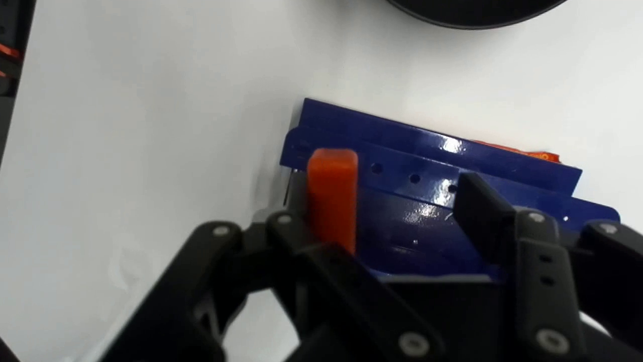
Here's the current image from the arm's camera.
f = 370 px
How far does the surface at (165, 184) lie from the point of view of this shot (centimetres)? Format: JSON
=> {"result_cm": 31.8}
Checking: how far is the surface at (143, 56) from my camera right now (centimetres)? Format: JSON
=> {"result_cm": 30.1}
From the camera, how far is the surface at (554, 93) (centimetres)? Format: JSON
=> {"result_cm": 29.1}
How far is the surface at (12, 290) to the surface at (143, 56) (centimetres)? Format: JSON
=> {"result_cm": 23.7}
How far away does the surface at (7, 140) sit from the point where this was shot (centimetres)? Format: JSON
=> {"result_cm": 30.8}
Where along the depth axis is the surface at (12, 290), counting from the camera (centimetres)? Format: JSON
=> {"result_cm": 32.5}
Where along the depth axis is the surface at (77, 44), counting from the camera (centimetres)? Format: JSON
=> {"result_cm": 29.7}
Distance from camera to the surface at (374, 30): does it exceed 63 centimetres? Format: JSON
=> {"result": false}
